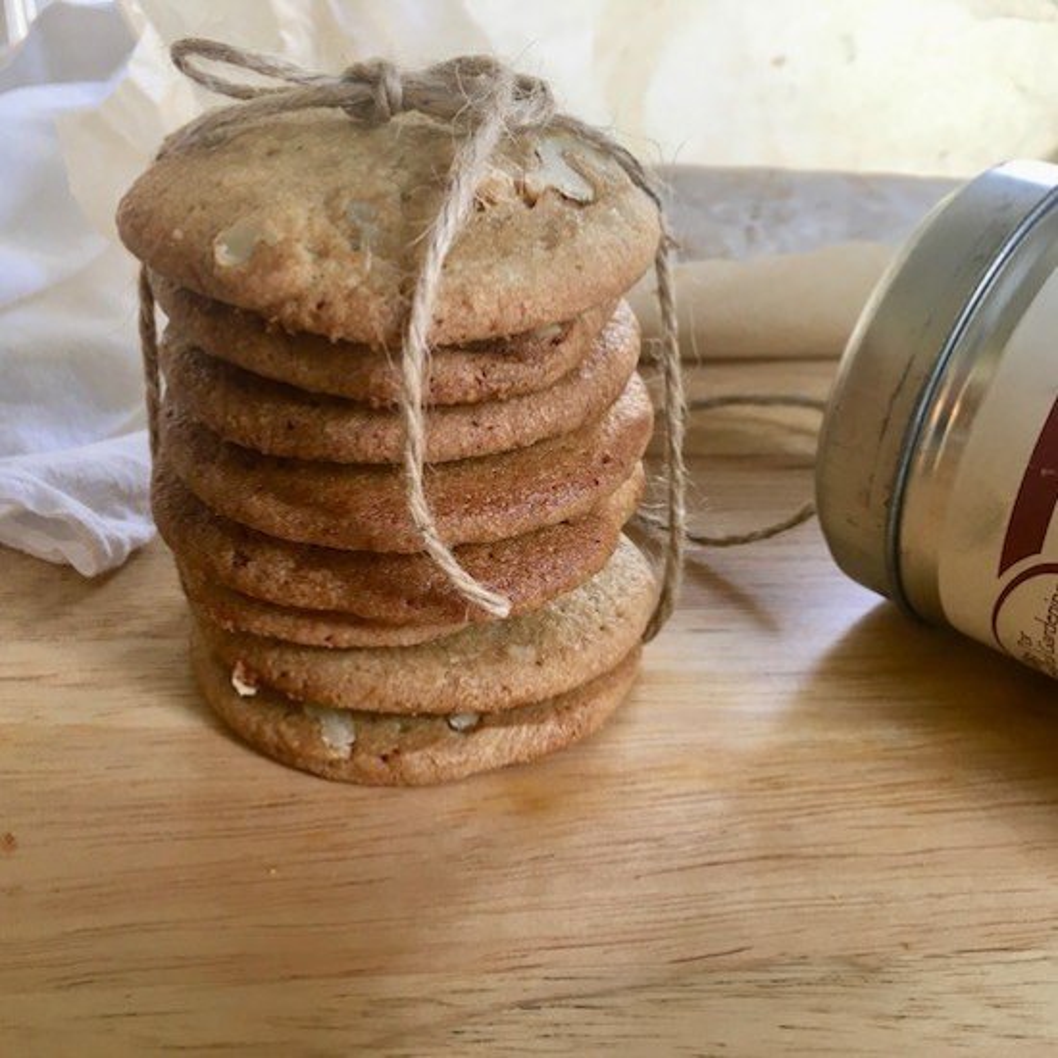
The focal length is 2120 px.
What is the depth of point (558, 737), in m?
0.321
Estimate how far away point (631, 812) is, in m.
0.313
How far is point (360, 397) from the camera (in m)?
0.288
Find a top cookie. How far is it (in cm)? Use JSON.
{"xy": [372, 226], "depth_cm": 28.8}
